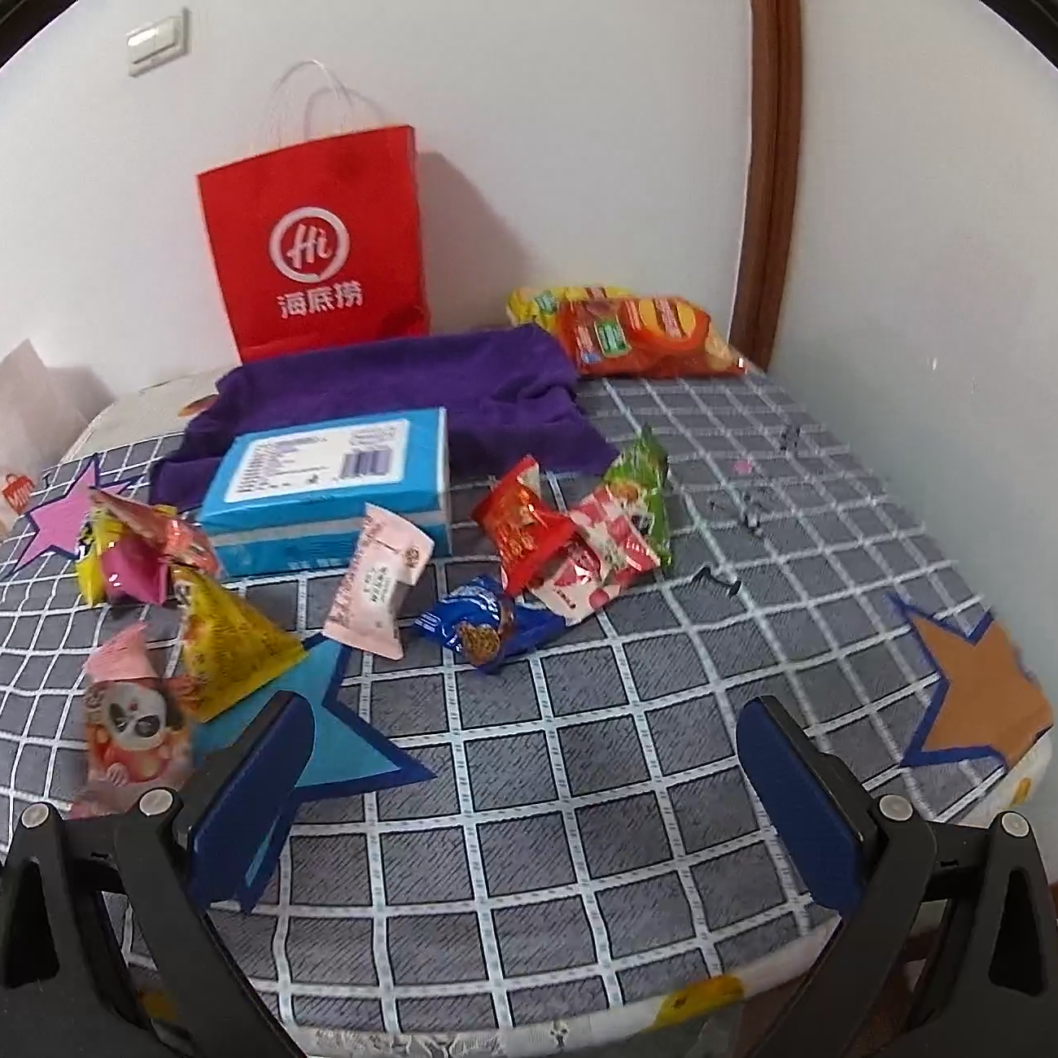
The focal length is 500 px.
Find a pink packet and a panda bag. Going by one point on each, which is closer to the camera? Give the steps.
Pink packet: pixel (391, 556), depth ≈ 25.4 cm
Panda bag: pixel (138, 714), depth ≈ 16.8 cm
Compare the depths: 16.8 < 25.4
Answer: panda bag
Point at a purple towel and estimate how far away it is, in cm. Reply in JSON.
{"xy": [504, 387], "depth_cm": 43.5}
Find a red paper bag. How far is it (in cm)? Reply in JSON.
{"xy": [314, 229], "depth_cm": 39.7}
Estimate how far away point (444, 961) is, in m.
0.14
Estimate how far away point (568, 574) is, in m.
0.28
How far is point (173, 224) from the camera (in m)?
0.42
